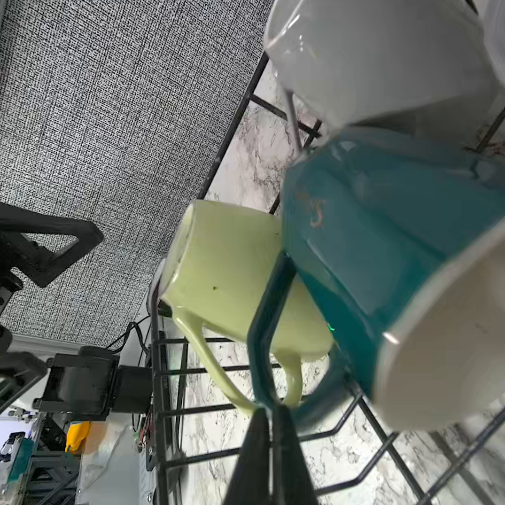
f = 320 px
Prompt: Is the gripper to the right of the dark teal mug at (429, 228)? Yes or no?
Response: No.

Prompt: Which horizontal way, in image terms, does the pale yellow-green mug at (225, 247) need to be moved to align with the gripper?
Response: Right.

Prompt: gripper goes 0.04 m forward, fingertips past the pale yellow-green mug at (225, 247)? Yes or no?
Response: No.

Prompt: The pale yellow-green mug at (225, 247) doesn't move, so does the dark teal mug at (429, 228) have to travel farther from the camera or closer to the camera to get to it?
Response: Farther.

